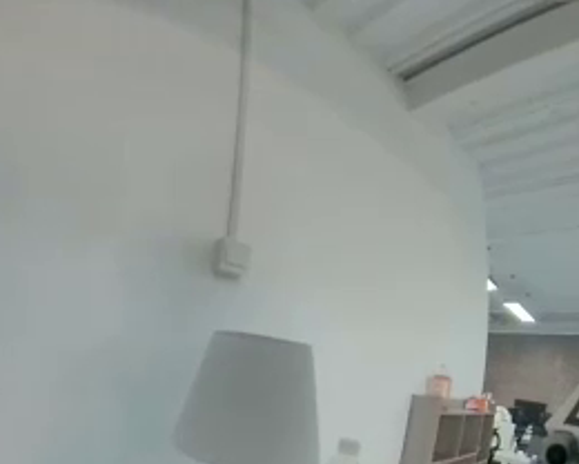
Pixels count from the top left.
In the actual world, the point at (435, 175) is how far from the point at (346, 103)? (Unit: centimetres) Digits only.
74
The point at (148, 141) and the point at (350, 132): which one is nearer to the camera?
point at (148, 141)
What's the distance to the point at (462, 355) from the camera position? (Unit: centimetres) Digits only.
181
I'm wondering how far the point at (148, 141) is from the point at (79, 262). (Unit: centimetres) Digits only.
38
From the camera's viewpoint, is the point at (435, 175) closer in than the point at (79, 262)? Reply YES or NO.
NO
